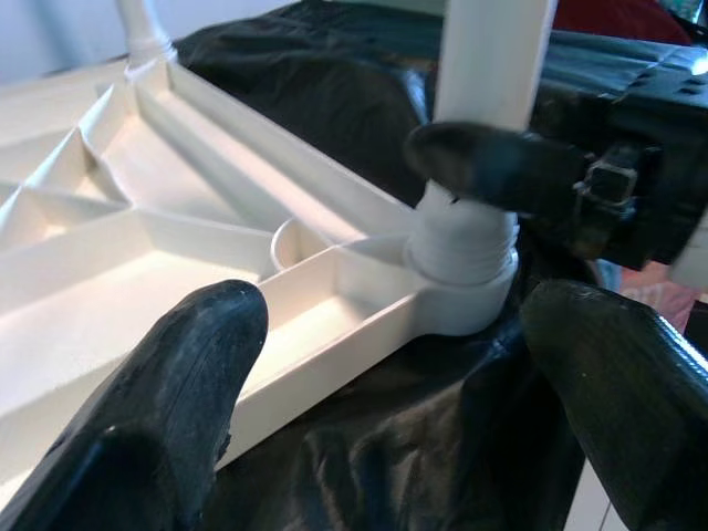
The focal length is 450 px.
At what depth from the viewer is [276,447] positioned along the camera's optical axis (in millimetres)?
175

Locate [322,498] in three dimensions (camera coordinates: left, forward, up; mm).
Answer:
(16, 162, -85)

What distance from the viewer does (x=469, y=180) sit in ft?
0.52

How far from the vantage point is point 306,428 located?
18.0 cm

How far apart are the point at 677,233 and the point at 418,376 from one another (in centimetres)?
11.1

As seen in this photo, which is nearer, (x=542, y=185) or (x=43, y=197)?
(x=542, y=185)

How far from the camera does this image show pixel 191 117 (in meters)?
0.39

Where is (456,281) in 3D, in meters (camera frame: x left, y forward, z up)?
(-0.040, 0.197, -0.006)

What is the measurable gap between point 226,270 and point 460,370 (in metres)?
0.14

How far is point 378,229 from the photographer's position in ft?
0.84

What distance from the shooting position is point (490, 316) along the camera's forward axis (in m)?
0.21

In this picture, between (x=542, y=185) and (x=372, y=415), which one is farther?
(x=372, y=415)

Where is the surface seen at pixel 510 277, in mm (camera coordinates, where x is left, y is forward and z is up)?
(-67, 204, -4)

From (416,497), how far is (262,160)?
253 mm

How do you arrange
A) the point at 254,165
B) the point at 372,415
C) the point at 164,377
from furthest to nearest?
the point at 254,165 → the point at 372,415 → the point at 164,377

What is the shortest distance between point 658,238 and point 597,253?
19mm

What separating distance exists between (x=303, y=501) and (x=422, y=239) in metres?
0.12

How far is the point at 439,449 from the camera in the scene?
0.17 m

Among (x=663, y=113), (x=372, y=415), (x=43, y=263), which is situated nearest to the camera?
(x=663, y=113)

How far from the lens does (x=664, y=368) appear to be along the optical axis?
0.210ft

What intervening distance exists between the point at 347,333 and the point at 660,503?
4.98 inches

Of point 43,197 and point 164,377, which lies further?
point 43,197

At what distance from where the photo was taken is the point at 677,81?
0.15m
